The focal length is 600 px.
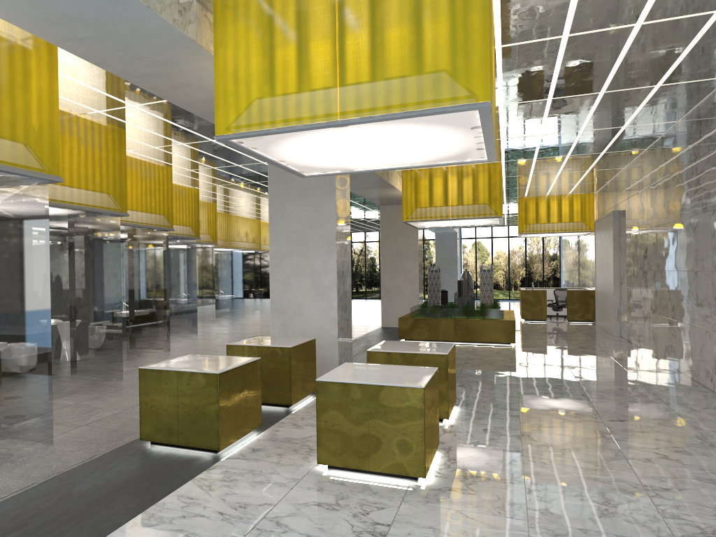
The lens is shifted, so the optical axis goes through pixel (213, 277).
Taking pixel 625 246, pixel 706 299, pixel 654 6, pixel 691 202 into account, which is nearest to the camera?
pixel 654 6

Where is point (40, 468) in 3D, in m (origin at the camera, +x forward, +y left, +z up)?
(7.70, 2.23, -2.46)

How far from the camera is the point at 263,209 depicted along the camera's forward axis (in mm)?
32331

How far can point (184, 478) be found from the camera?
725cm

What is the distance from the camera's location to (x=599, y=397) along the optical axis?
37.6 ft

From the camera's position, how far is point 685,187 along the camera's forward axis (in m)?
13.5

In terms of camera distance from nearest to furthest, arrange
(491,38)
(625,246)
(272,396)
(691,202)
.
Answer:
(491,38) → (272,396) → (691,202) → (625,246)

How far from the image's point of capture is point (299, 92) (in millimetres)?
6833

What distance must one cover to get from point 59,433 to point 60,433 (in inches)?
0.8

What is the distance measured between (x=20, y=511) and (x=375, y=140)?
603cm

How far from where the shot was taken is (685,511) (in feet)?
19.9

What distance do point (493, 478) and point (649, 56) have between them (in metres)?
7.48

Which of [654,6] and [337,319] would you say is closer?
[654,6]

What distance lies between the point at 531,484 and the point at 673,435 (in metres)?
3.64

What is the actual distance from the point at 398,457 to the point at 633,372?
418 inches

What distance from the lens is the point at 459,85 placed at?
20.0 feet

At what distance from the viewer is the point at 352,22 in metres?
6.55

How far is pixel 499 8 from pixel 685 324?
1018 cm

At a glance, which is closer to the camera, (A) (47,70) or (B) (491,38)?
(B) (491,38)

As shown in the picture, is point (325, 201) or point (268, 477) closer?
point (268, 477)

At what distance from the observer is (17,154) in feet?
26.3

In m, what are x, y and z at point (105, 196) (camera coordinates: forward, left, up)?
(13.35, 2.41, 1.81)

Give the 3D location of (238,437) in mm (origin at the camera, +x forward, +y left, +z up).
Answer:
(8574, -362, -2295)
